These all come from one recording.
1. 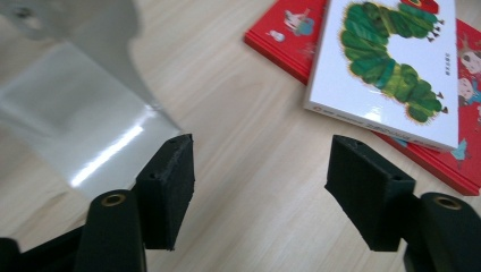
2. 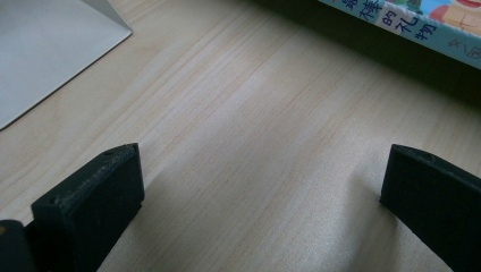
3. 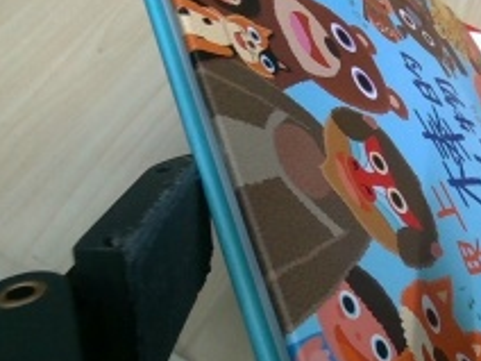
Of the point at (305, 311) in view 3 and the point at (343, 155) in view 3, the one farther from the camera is the point at (343, 155) in view 3.
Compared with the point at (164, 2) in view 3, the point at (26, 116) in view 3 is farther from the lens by 23.5 cm.
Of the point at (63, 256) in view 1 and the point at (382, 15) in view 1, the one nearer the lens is the point at (63, 256) in view 1.
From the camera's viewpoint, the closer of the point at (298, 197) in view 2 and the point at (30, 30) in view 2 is the point at (298, 197) in view 2.
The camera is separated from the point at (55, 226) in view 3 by 29.6 cm.
